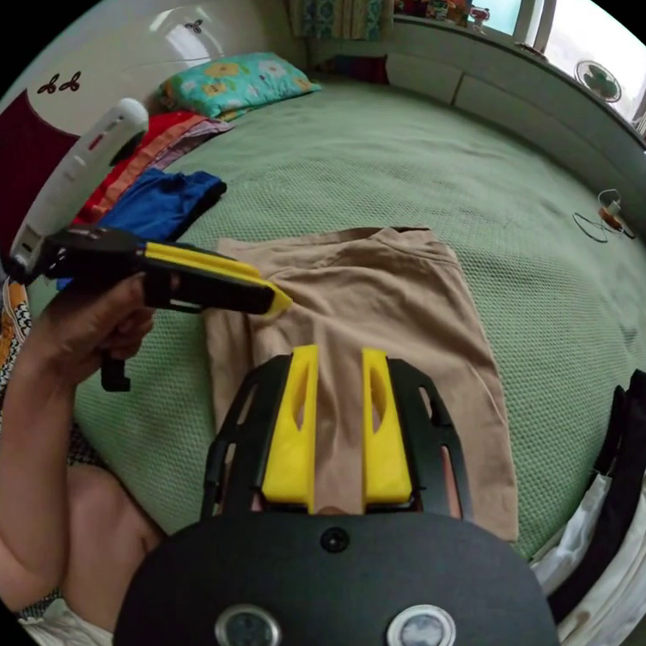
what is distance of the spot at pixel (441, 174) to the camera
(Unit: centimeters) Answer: 40.5 cm.
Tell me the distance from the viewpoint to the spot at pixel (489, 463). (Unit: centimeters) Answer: 17.3 cm.
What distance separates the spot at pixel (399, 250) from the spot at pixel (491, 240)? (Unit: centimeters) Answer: 18.6 cm.
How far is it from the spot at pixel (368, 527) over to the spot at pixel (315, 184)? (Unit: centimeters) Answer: 43.5 cm.
